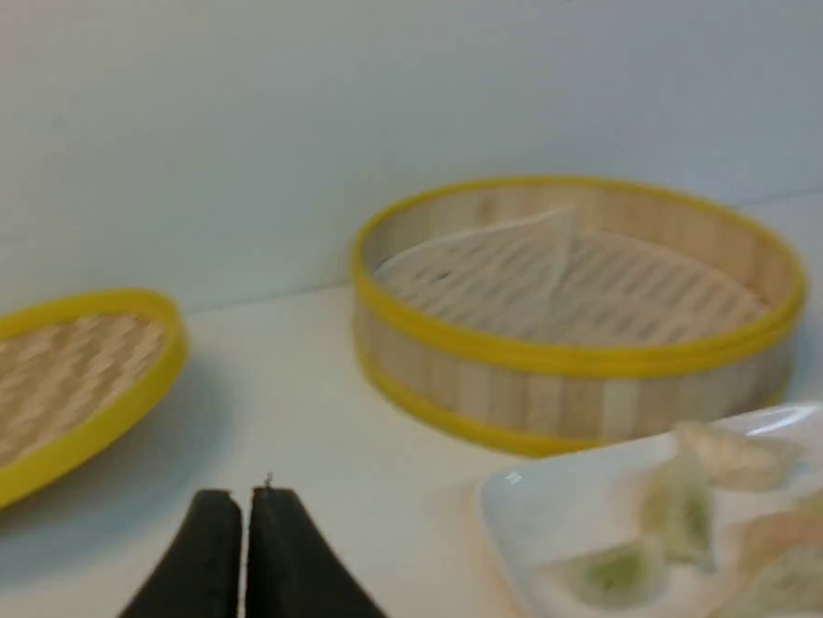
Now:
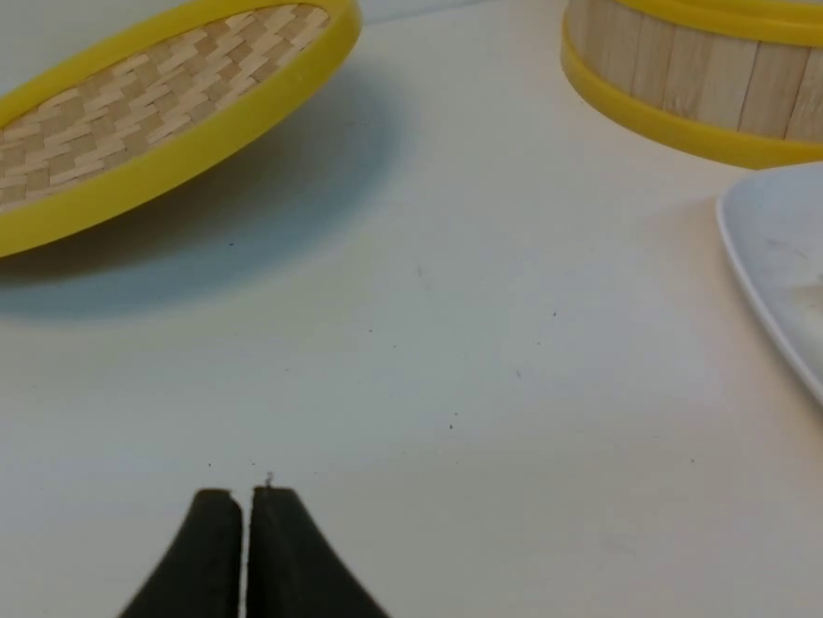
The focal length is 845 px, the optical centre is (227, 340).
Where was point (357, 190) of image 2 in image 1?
[192, 468]
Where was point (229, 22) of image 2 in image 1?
[78, 322]
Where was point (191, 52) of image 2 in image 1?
[46, 345]
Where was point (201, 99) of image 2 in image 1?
[56, 391]
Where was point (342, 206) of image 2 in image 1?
[179, 484]
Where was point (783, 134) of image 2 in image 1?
[519, 429]
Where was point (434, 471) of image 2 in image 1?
out of view
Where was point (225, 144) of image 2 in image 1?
[77, 452]
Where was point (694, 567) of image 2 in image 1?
out of view
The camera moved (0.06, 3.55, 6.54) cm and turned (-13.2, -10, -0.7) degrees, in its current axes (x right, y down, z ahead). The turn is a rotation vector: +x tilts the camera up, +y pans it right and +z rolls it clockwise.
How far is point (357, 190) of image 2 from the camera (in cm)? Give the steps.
Same point in image 1: (192, 468)
Lens distortion: small
Corrected for the turn = (192, 468) rotated by (13.2, 10, 0.7) degrees = (340, 272)
Parallax in y = 272 - 190 = 82 px
Pixels from centre = 272 - 340 = -68 px
Depth = (focal length * move down - pixels from centre * move ahead) / parallax = (845 * 3.55 - (-68) * 6.54) / 82 = (2999.75 - (-444.72)) / 82 = 3444.47 / 82 = 42.0 cm
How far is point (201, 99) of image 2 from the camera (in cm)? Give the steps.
Same point in image 1: (56, 391)
Lens distortion: small
Corrected for the turn = (56, 391) rotated by (13.2, 10, 0.7) degrees = (206, 194)
Parallax in y = 194 - 99 = 95 px
Pixels from centre = 194 - 340 = -146 px
Depth = (focal length * move down - pixels from centre * move ahead) / parallax = (845 * 3.55 - (-146) * 6.54) / 95 = (2999.75 - (-954.84)) / 95 = 3954.59 / 95 = 41.6 cm
